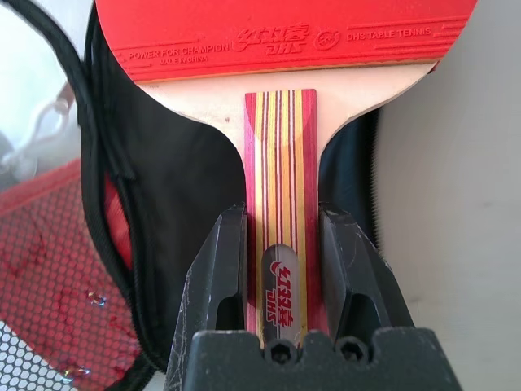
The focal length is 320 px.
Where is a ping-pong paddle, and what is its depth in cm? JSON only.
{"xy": [167, 42], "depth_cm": 11.3}
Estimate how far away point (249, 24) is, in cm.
10.9
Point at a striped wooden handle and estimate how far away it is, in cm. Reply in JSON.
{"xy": [281, 164], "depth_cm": 10.8}
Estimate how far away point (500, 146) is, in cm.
14.1
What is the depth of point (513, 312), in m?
0.129
